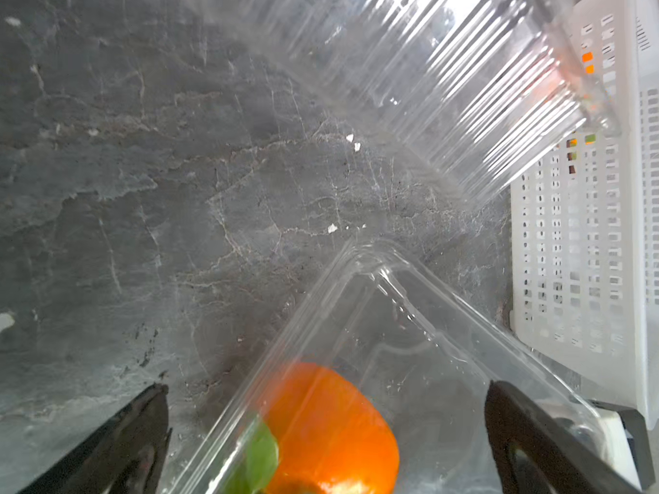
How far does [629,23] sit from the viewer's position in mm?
231

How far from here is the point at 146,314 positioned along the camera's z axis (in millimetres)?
129

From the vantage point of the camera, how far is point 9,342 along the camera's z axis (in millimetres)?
105

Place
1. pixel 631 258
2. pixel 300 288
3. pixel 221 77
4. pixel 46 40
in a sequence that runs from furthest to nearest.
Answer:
pixel 631 258 → pixel 300 288 → pixel 221 77 → pixel 46 40

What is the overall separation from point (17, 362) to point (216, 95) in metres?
0.116

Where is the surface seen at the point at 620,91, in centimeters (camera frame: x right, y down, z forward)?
(21.8, -10.9, 23.7)

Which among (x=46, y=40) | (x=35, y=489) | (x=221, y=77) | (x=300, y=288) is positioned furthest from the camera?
(x=300, y=288)

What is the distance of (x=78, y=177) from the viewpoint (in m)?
0.113

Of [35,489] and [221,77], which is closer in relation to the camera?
[35,489]

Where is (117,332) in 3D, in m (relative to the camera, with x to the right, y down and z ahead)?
(-0.079, 0.029, 0.123)

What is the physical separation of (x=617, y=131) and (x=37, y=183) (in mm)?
346

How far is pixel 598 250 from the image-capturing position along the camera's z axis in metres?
0.260

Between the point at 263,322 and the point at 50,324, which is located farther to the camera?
the point at 263,322

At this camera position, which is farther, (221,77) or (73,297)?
(221,77)

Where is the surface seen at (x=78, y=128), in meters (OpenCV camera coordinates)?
(-0.089, -0.039, 0.112)

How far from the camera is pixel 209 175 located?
0.466 ft

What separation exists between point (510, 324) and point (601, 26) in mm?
256

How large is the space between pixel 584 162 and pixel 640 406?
0.173 metres

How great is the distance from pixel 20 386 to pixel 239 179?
0.332 ft

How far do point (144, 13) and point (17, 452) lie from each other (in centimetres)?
15.1

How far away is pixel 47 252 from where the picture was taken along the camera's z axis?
10.9 centimetres

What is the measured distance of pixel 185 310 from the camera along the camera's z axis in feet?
0.454

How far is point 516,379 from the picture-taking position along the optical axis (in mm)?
350
